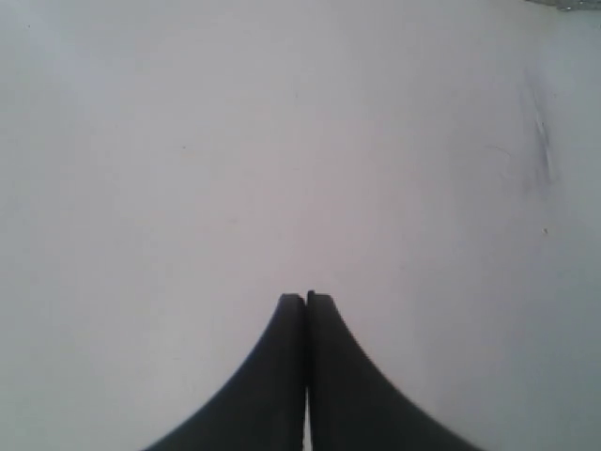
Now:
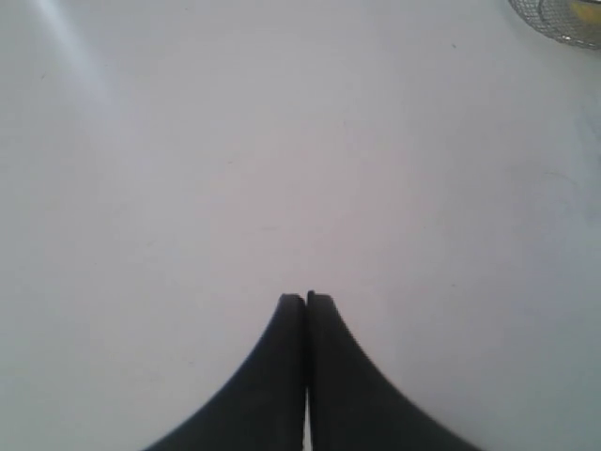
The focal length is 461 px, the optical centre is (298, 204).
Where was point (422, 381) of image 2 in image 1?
[375, 356]
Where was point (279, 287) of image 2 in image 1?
[247, 278]
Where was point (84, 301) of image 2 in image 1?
[67, 305]
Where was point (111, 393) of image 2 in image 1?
[110, 390]
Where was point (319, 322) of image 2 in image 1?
on the gripper
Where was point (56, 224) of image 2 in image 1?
[21, 225]
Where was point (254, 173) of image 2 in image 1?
[211, 156]
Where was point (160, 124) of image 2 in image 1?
[105, 101]
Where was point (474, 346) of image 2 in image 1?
[418, 321]
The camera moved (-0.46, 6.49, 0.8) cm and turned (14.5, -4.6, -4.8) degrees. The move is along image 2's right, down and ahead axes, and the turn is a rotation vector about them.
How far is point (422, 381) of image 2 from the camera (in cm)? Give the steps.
Match in image 1: (375, 356)
Lens distortion: small
Corrected for the turn = (375, 356) rotated by (-14.5, 4.6, 4.8) degrees = (406, 514)
Disparity in y = 514 - 381 = 133 px
Pixels from centre = 514 - 204 = 310 px
Depth = (focal length · move down - pixels from centre · move ahead) / disparity = (461 · 6.49 - 310 · 0.8) / 133 = (2991.89 - 248) / 133 = 2743.89 / 133 = 20.6 cm
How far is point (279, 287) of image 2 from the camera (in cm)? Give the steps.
Match in image 1: (247, 278)
Lens distortion: small
Corrected for the turn = (247, 278) rotated by (-14.5, 4.6, 4.8) degrees = (270, 401)
Disparity in y = 401 - 287 = 114 px
Pixels from centre = 401 - 204 = 197 px
Depth = (focal length · move down - pixels from centre · move ahead) / disparity = (461 · 6.49 - 197 · 0.8) / 114 = (2991.89 - 157.6) / 114 = 2834.29 / 114 = 24.9 cm
